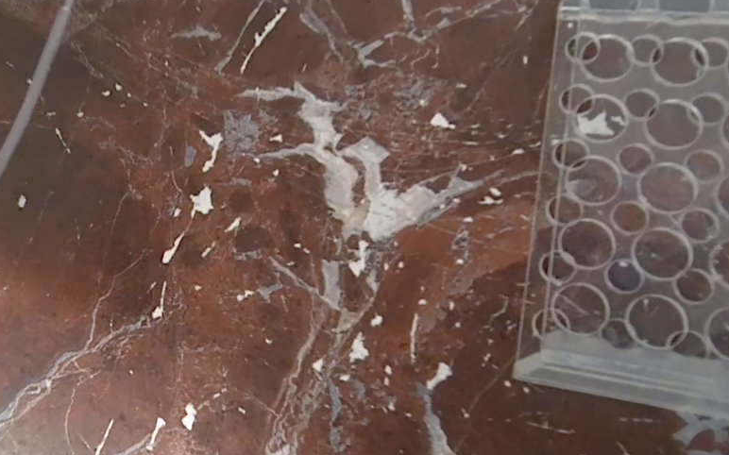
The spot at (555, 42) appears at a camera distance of 28 centimeters.
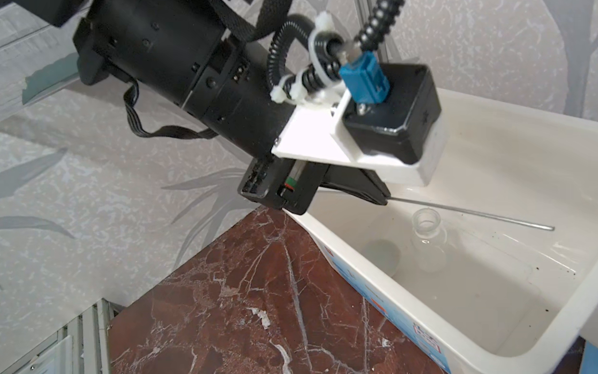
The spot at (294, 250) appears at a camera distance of 55 centimeters.
